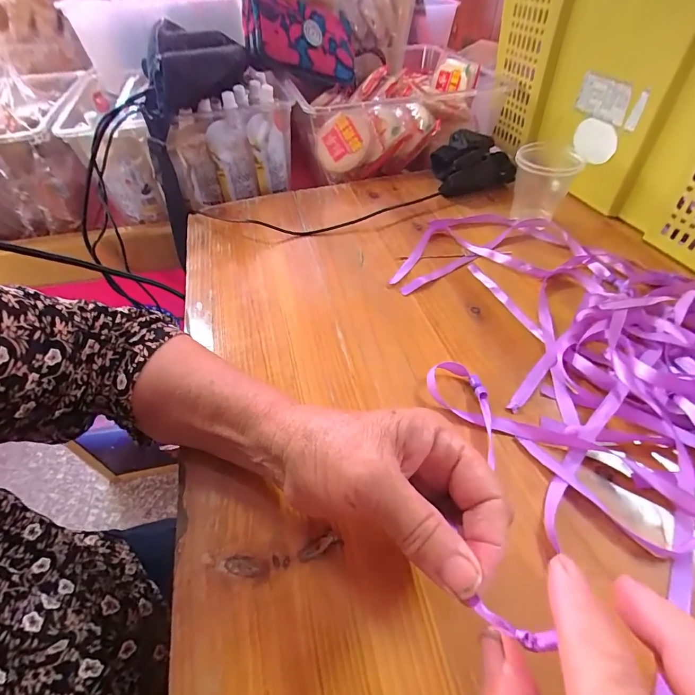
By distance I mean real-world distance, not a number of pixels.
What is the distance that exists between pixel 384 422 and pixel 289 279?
0.26m

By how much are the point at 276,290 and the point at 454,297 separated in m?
0.18

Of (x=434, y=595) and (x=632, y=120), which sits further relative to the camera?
(x=632, y=120)

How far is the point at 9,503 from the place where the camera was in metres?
0.24

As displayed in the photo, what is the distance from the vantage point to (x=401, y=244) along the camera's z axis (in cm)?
43.3

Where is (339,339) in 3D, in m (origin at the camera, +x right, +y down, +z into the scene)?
(-0.007, -0.007, 0.344)

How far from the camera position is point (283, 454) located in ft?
0.62

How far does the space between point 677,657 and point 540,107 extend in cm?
63.6

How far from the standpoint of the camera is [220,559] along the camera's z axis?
0.754 ft

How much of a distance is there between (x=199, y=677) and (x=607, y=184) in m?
0.58

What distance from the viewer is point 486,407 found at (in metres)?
0.28

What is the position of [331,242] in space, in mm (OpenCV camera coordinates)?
(-19, -126, 456)

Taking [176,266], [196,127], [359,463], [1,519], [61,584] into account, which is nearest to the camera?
[359,463]

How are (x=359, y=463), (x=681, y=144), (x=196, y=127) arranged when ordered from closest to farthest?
(x=359, y=463) → (x=681, y=144) → (x=196, y=127)

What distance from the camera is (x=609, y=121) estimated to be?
16.87 inches

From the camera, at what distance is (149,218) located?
56.2 cm

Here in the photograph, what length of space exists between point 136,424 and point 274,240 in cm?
26.2

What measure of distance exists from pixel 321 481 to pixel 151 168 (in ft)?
1.72

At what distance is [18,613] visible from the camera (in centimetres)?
22.5

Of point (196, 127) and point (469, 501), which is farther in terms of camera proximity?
point (196, 127)

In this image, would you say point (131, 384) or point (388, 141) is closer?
point (131, 384)

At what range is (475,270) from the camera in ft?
1.30

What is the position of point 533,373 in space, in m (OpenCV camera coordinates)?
(0.148, 0.021, 0.301)
